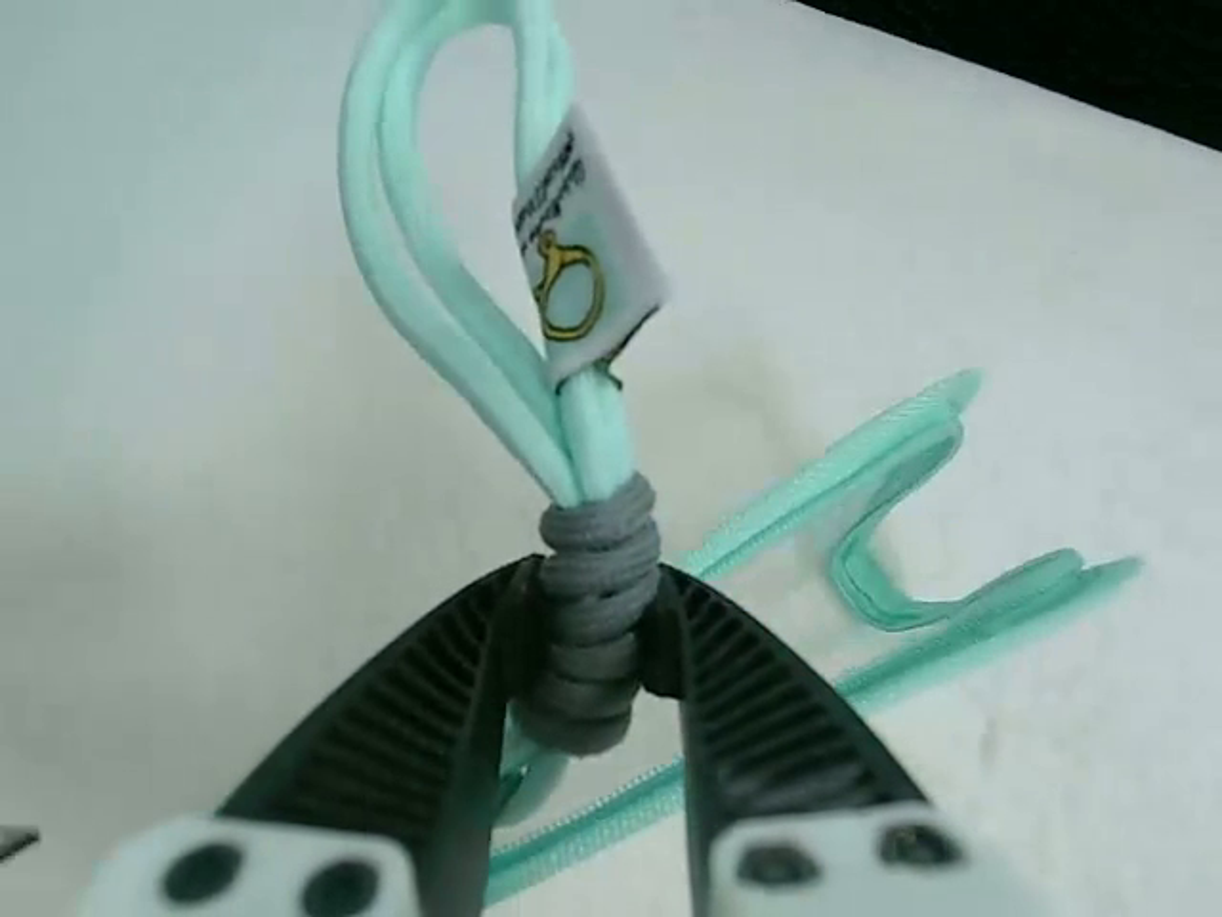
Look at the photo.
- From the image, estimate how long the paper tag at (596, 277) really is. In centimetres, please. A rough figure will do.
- Approximately 3 cm.
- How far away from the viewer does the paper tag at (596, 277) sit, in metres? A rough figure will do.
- Somewhere near 0.11 m.
